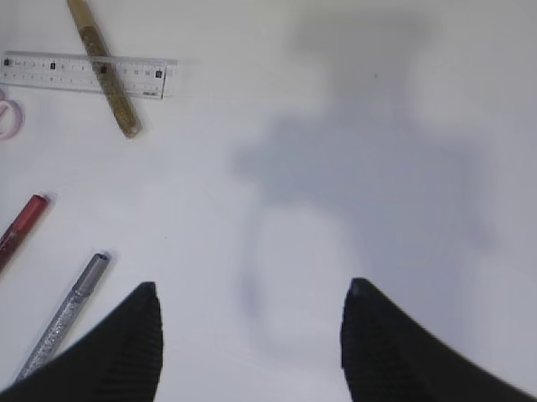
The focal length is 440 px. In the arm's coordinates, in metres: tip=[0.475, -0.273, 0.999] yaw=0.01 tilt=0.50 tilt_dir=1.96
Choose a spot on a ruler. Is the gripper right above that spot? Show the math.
Ruler: pixel (23, 68)
Going straight down, the gripper lands at: (299, 242)
Error right in the picture ~ -0.235 m
Error up in the picture ~ 0.147 m
Picture right, in the arm's axes = (cos(yaw), sin(yaw)) = (cos(0.01), sin(0.01)) = (1.000, 0.010)
Picture up, in the arm's axes = (-sin(yaw), cos(yaw)) = (-0.010, 1.000)
Move = error right * picture right + error up * picture up = -0.235 * (1.000, 0.010) + 0.147 * (-0.010, 1.000) = (-0.236, 0.145) m
Target = tip + move = (0.475, -0.273) + (-0.236, 0.145) = (0.239, -0.128) m
Length of the move = sqrt((-0.236)**2 + 0.145**2) = 0.277 m
Lined up (within 0.02 m)? 0.277 >= 0.02, so no
